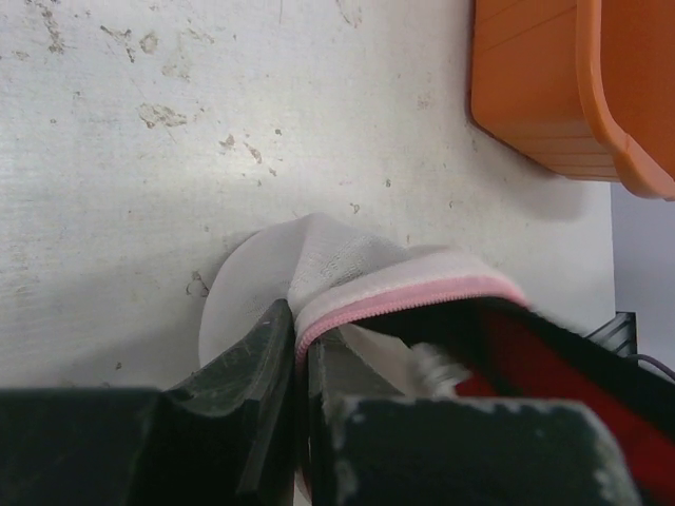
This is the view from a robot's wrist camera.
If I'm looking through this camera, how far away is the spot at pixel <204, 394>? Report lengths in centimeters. about 7.2 cm
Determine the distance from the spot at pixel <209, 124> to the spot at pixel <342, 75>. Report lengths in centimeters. about 10.3 cm
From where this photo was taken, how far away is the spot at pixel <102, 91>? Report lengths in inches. about 7.3 in
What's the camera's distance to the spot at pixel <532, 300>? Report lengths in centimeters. about 46.9 cm
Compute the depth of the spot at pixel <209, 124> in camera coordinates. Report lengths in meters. about 0.219 m
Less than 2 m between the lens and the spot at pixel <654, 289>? yes
